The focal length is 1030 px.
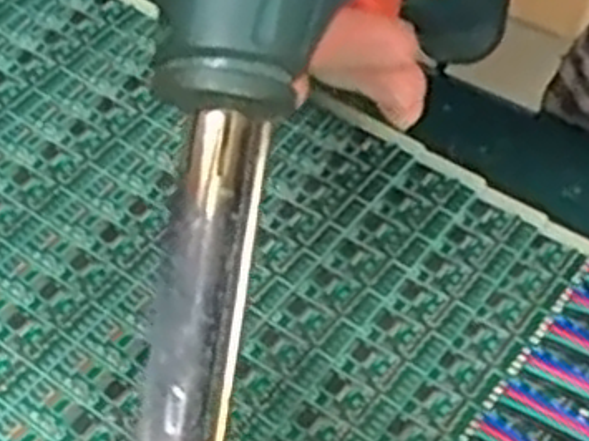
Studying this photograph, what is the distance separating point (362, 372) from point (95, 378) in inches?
2.62

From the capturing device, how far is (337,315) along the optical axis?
10.53 inches

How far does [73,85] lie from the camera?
310mm

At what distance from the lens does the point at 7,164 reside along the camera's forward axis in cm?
28.7

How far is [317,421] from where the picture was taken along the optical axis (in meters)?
0.250

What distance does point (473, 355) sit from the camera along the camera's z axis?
269 millimetres

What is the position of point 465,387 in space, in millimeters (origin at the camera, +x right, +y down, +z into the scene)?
(42, 42, 263)

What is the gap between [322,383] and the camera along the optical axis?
0.256 metres

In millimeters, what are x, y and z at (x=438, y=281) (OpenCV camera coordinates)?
(37, 17, 282)

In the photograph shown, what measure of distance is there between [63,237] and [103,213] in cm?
1.4

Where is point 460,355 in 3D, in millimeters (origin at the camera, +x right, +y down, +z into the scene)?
(41, 35, 269)

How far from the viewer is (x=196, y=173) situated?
0.641 ft

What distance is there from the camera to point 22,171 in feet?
0.937

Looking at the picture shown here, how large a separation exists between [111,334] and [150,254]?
2.7 cm

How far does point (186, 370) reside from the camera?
191 mm
